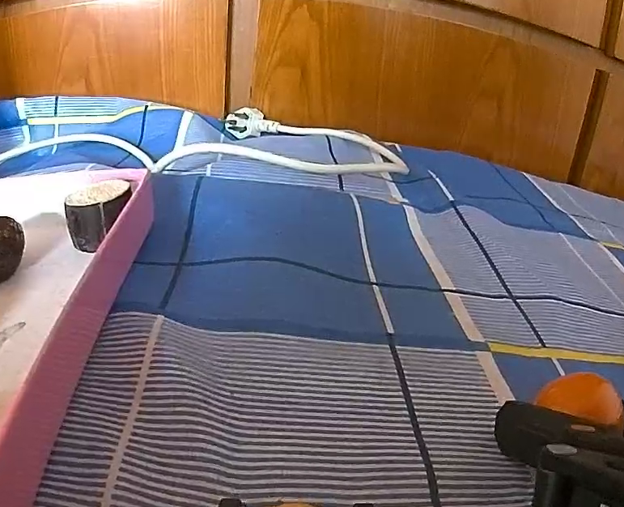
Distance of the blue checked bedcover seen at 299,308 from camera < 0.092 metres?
no

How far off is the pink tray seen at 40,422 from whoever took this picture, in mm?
110 millimetres.

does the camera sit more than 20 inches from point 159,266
no

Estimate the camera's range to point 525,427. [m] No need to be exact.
0.14 metres.

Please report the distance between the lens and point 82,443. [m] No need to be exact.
0.13 metres from the camera.

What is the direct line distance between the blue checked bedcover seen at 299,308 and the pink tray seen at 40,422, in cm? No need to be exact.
I'd say 12 centimetres.

